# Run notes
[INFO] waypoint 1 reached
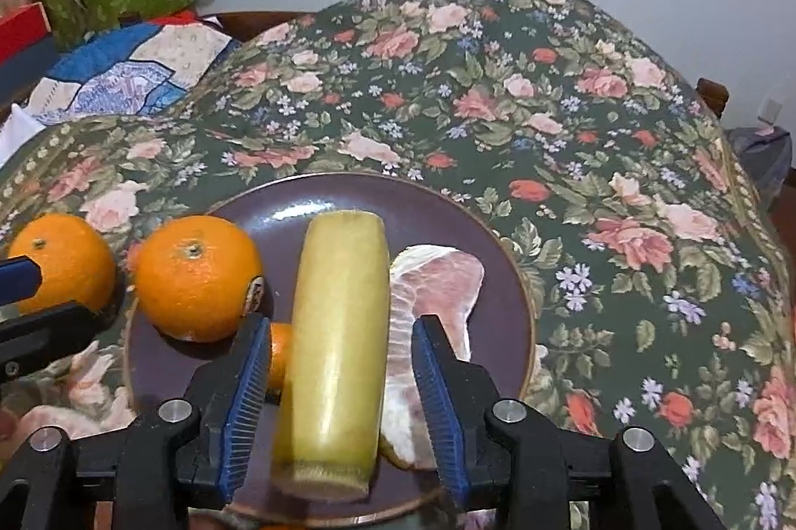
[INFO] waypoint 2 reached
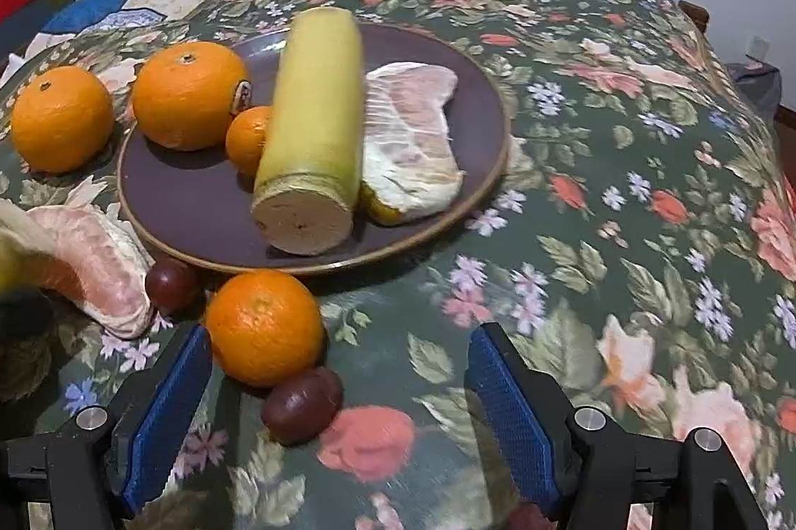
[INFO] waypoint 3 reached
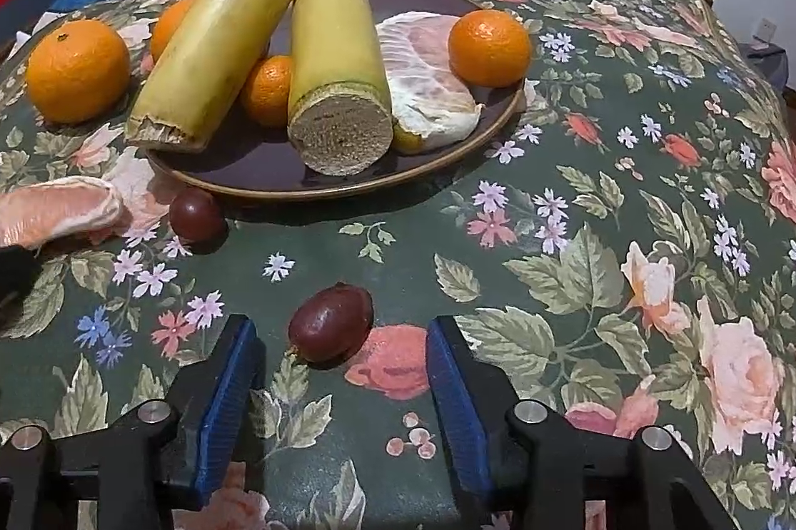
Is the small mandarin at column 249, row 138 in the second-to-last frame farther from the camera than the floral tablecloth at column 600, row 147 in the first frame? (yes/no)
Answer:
no
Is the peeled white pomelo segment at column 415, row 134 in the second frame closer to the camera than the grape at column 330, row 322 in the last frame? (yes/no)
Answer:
no
